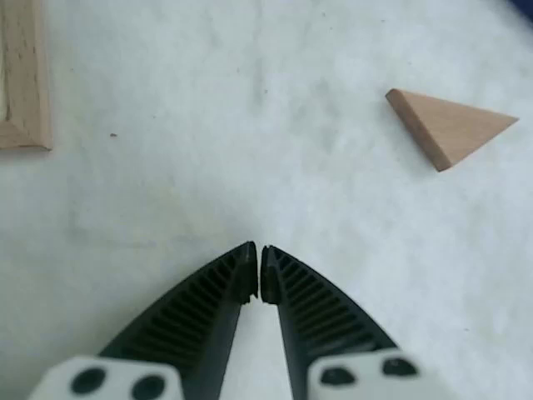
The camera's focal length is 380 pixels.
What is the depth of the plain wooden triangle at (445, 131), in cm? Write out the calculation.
Actual size ≈ 2.8 cm
Endpoints: (437, 169), (453, 101)
Apparent size = √((453 − 437)² + (169 − 101)²) = 70 px
Distance = focal length × actual size ÷ apparent size = 380 × 2.8 ÷ 70 = 15.2 cm
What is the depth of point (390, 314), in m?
0.148
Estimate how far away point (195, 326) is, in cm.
9.2
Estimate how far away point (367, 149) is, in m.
0.153
